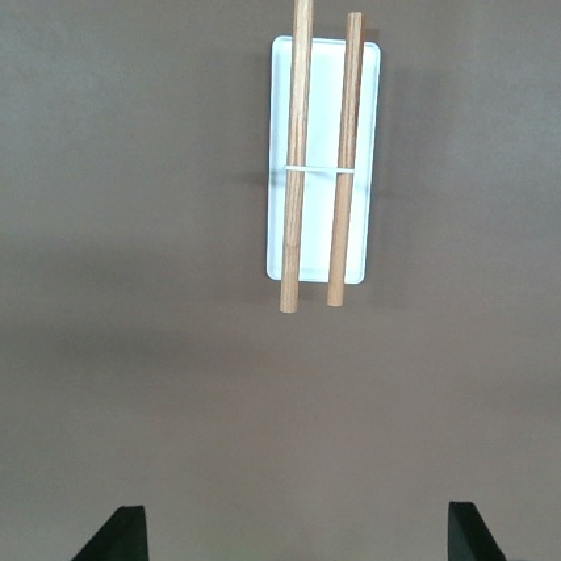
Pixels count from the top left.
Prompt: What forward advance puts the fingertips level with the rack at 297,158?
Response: 25 centimeters

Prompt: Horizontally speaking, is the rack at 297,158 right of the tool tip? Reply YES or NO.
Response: NO

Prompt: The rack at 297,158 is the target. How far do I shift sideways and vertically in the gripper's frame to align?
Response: left: 2 centimeters, up: 17 centimeters

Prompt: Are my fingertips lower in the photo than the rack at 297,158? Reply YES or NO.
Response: YES

